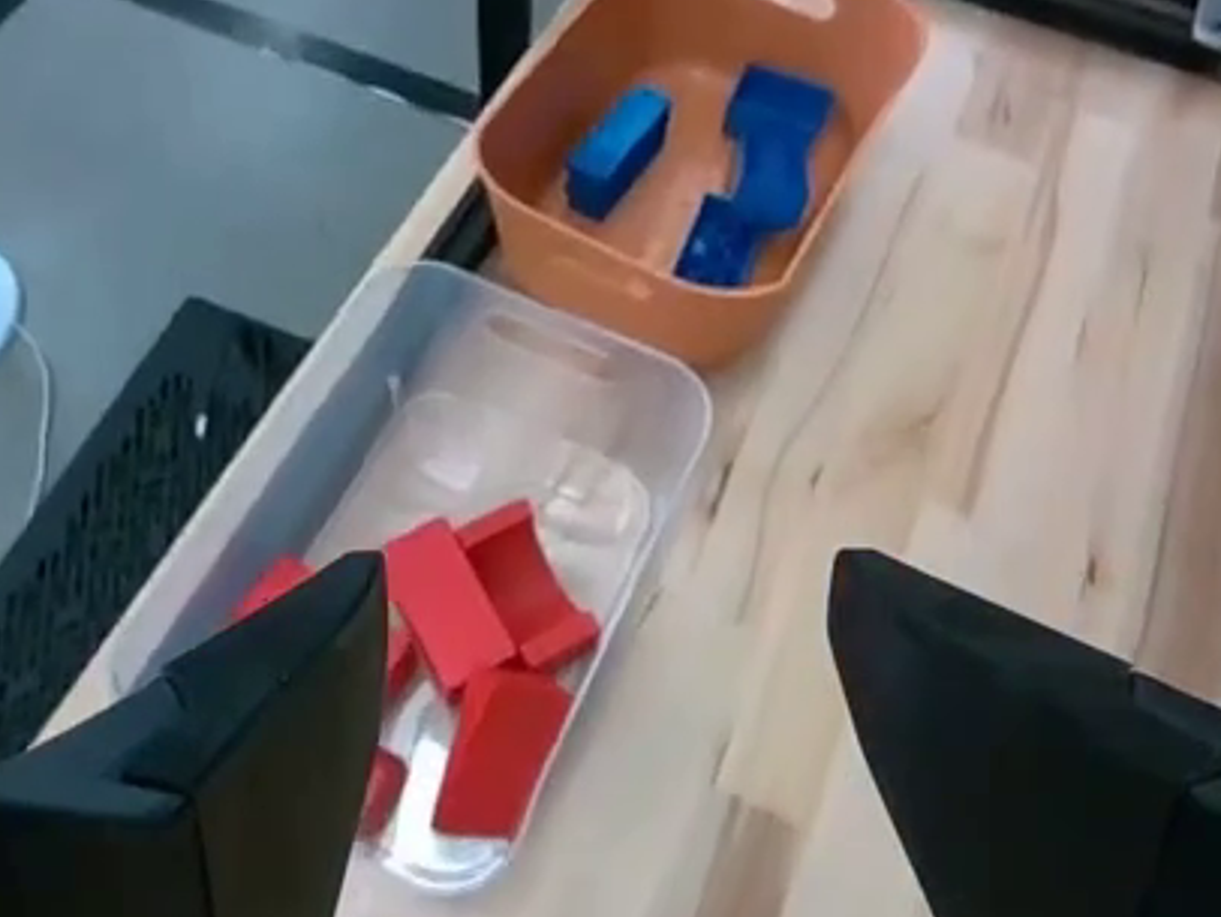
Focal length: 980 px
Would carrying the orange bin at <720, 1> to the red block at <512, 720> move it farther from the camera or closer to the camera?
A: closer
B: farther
A
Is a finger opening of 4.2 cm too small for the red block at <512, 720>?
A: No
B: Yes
A
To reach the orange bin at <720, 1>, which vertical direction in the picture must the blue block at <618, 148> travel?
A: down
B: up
B
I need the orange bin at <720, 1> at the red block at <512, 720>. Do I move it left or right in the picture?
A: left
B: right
A
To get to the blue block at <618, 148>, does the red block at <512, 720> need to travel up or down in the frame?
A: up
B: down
A
